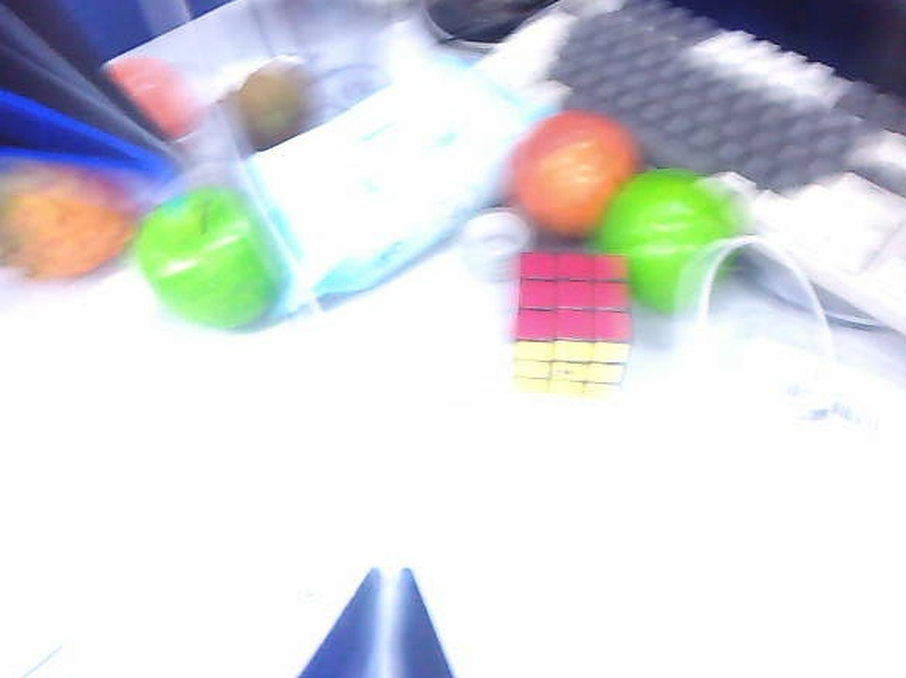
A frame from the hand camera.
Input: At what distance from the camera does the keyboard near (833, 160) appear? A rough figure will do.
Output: around 418 millimeters
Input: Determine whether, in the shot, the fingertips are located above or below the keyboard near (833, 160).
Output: below
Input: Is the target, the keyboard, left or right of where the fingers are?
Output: right
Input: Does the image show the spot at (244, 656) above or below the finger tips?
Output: below
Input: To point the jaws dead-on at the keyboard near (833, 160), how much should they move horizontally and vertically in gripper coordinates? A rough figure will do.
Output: right by 226 millimeters / down by 64 millimeters
